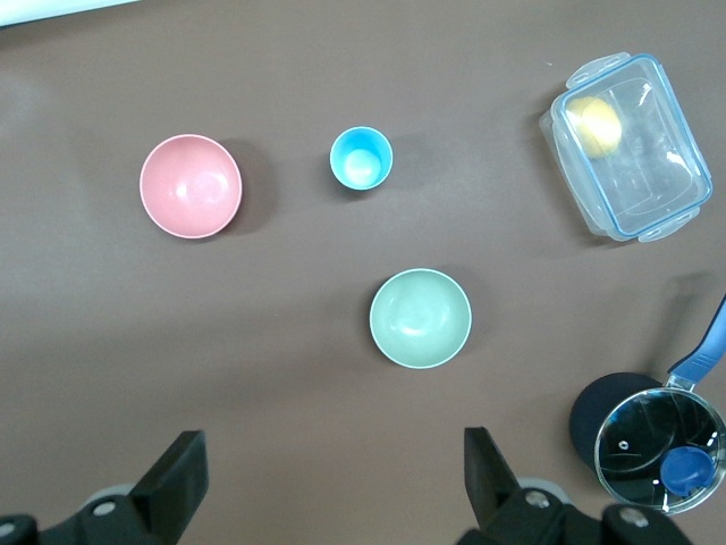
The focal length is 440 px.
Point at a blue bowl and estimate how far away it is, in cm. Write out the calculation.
Position in the image: (361, 153)
Opposite edges: (361, 127), (361, 190)
Apparent size = 190 - 127 = 63 px
Physical size ≈ 8.7 cm
Depth = focal length · physical size / apparent size = 440 · 8.7 / 63 = 60.8 cm
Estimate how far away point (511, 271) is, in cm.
63.3
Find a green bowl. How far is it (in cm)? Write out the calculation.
Position in the image: (420, 309)
Opposite edges: (370, 318), (471, 318)
Apparent size = 471 - 370 = 101 px
Physical size ≈ 14.0 cm
Depth = focal length · physical size / apparent size = 440 · 14.0 / 101 = 61.0 cm
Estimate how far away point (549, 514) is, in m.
0.098
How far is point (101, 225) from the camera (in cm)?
63.5
